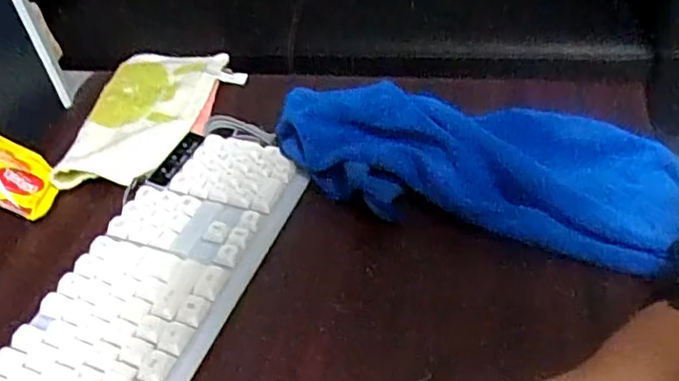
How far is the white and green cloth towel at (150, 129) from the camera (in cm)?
64.8
